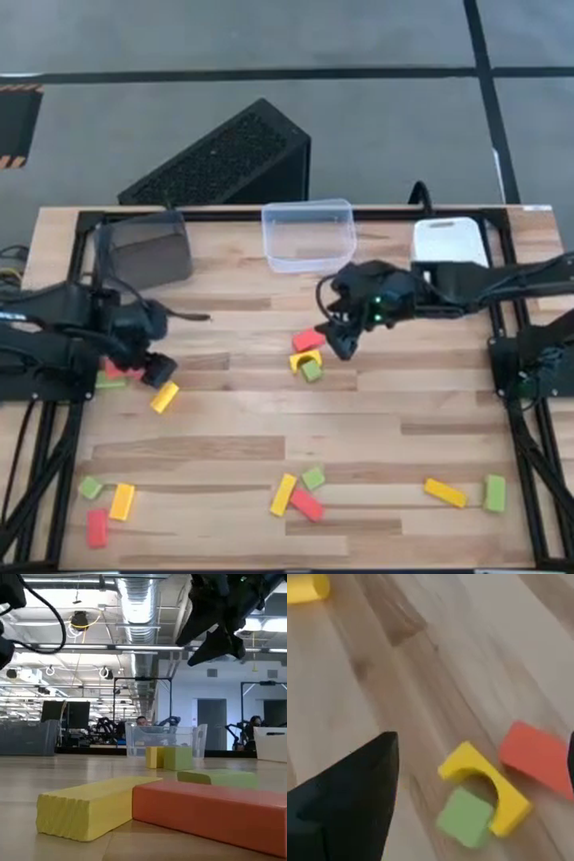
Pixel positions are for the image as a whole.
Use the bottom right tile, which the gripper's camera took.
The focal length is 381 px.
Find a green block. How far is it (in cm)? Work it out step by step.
Pixel: (463, 816)
Opposite edges: (445, 806), (487, 830)
Apparent size = √((487 − 445)² + (830 − 806)²) = 48 px
Real size ≈ 3.2 cm
Depth = focal length × real size ÷ apparent size = 381 × 3.2 ÷ 48 = 25.4 cm
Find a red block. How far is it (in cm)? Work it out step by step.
Pixel: (539, 756)
Opposite edges: (533, 777), (556, 737)
Apparent size = √((556 − 533)² + (777 − 737)²) = 46 px
Real size ≈ 3.1 cm
Depth = focal length × real size ÷ apparent size = 381 × 3.1 ÷ 46 = 25.7 cm
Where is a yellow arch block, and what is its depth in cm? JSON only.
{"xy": [505, 798], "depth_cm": 24.6}
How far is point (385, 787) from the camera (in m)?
0.092
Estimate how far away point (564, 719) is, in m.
0.283
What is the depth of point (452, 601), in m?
0.354
